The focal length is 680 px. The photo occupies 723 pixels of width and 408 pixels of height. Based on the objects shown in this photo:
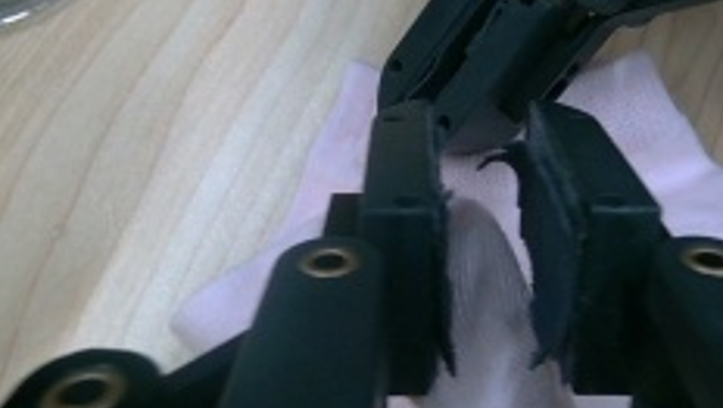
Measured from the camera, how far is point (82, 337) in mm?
147

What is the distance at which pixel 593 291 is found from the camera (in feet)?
0.218

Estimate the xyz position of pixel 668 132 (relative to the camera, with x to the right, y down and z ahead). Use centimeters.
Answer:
(7.0, -1.6, 14.7)

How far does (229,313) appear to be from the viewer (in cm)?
13.9

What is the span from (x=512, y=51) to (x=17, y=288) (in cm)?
11.6

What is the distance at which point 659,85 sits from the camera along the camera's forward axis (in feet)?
0.503

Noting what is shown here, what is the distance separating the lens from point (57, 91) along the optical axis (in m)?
0.177

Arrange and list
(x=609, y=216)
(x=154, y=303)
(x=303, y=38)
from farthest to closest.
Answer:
(x=303, y=38)
(x=154, y=303)
(x=609, y=216)

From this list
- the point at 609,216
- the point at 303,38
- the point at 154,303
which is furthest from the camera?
the point at 303,38

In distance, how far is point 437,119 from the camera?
126mm

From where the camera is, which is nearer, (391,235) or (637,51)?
(391,235)

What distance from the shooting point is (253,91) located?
16.9 centimetres

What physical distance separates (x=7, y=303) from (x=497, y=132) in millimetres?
110

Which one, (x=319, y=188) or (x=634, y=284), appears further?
(x=319, y=188)

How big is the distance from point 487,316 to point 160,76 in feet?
0.386

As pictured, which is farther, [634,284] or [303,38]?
[303,38]

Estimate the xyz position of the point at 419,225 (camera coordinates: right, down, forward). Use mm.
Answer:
(6, 2, 68)

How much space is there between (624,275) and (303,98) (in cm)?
11.3

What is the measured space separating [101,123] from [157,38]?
27 mm

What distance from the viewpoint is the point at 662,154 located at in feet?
0.476

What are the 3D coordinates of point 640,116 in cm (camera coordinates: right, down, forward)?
(6.4, -2.0, 15.0)

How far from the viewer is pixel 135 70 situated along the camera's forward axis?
177mm

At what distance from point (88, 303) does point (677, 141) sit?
5.25 inches
